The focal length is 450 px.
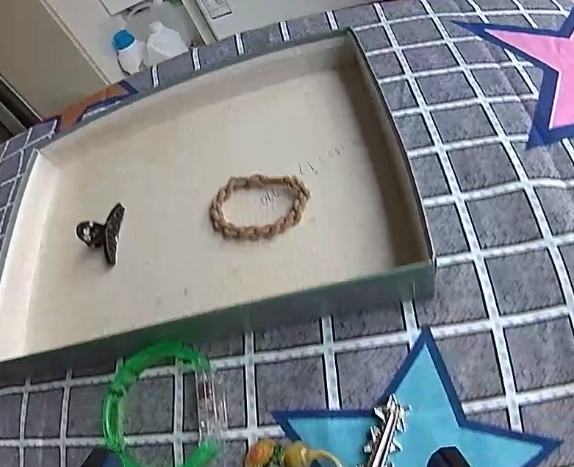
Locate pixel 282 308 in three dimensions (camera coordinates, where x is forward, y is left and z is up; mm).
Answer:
(218, 2, -36)

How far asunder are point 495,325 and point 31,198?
0.365 m

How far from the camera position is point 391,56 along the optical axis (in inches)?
13.29

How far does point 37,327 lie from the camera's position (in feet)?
0.962

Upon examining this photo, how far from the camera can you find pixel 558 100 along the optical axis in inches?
10.72

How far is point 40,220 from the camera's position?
1.159 ft

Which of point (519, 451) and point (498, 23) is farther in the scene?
point (498, 23)

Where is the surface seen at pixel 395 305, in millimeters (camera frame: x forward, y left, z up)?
(226, -56, -36)

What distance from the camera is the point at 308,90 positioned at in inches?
13.20

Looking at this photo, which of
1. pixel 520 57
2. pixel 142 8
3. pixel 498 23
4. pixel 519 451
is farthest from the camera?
pixel 142 8

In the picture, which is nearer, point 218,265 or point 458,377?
point 458,377

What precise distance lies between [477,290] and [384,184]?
0.277 ft

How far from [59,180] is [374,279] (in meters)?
0.314

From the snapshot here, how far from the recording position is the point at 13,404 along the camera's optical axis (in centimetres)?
26.6

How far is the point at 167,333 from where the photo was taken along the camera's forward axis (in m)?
0.229

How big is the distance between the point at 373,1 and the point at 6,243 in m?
1.372

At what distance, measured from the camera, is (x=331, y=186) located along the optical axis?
27.6 cm

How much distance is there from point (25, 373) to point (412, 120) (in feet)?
1.031

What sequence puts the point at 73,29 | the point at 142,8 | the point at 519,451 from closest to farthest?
1. the point at 519,451
2. the point at 73,29
3. the point at 142,8

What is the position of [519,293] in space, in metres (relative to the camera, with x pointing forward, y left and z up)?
(0.211, -0.120, -0.025)

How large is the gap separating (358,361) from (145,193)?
201mm

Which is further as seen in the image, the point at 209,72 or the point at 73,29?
the point at 73,29

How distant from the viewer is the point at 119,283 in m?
0.286
